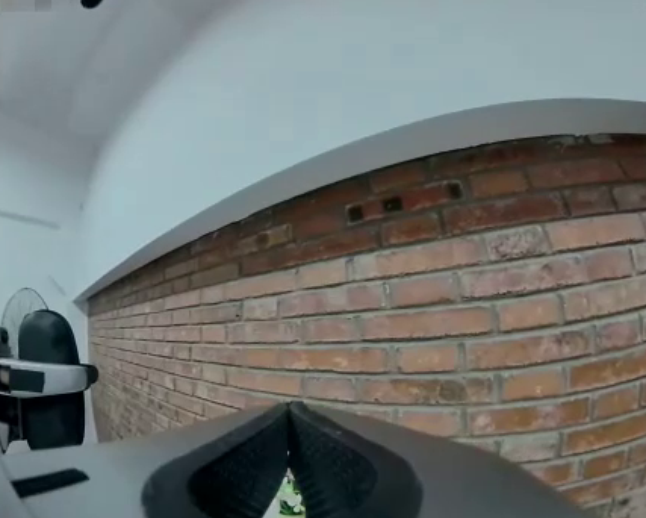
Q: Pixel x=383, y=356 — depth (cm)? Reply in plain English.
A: Measured from the camera, pixel x=383, y=356 is 38.9 centimetres away.
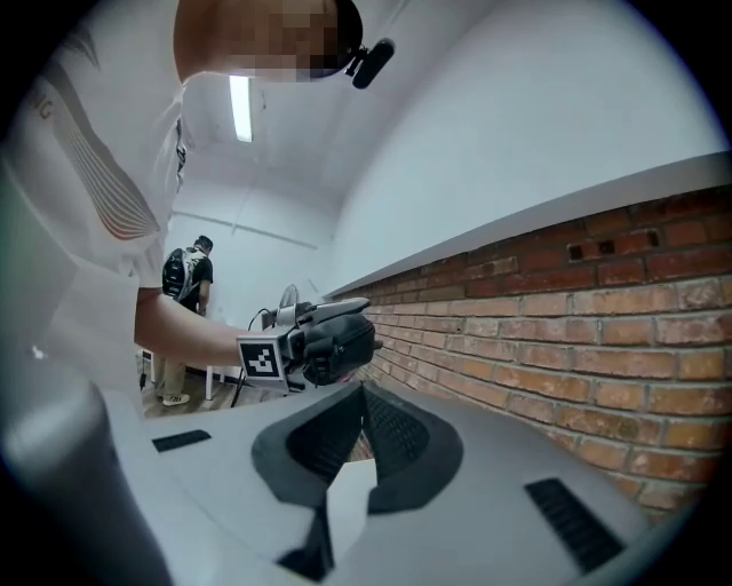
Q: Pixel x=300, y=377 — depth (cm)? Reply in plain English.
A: Measured from the camera, pixel x=300, y=377 is 18.9 centimetres away.
